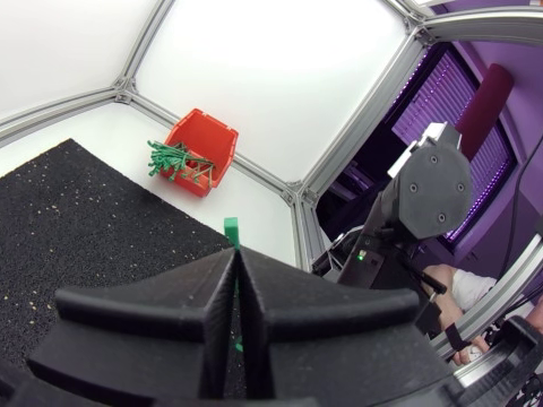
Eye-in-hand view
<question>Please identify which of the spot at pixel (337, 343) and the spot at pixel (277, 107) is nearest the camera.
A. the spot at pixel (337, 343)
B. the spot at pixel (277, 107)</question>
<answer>A</answer>
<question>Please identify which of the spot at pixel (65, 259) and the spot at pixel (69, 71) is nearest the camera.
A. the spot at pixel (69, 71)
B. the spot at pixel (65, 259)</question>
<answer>B</answer>
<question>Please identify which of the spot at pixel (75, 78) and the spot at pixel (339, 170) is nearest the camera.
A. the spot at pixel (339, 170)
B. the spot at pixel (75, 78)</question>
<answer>B</answer>
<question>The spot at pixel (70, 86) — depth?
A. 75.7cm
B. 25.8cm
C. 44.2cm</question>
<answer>C</answer>
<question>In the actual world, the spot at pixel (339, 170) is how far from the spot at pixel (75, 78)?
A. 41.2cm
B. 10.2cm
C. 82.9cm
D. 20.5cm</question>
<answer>C</answer>
